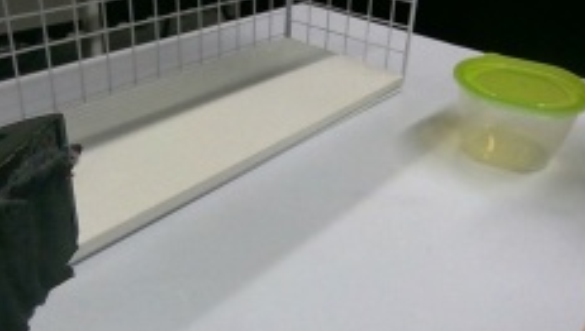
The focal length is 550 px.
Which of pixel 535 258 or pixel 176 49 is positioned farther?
pixel 176 49

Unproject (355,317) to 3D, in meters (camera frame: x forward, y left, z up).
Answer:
(0.291, -0.033, -0.078)

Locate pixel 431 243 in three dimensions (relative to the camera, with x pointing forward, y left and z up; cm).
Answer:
(34.7, -8.6, -4.8)

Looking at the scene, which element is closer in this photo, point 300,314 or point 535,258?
point 300,314

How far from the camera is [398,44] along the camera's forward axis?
0.677m

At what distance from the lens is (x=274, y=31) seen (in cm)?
67.1

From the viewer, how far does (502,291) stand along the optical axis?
31.3 centimetres

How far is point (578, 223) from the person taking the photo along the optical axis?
1.225 ft

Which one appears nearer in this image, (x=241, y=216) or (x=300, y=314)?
(x=300, y=314)

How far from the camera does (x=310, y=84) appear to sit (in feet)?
1.688

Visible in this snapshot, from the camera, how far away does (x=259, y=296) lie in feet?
0.980

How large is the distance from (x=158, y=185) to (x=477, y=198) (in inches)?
8.68

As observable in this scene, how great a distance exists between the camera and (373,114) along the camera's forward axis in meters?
0.497

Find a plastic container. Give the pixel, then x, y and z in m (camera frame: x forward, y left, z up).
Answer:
[520,109], at (0.385, -0.161, 0.040)

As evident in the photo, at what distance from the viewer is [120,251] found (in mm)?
321

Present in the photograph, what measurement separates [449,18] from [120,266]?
869mm

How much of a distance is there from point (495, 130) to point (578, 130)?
0.141 meters

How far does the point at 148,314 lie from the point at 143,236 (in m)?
0.063
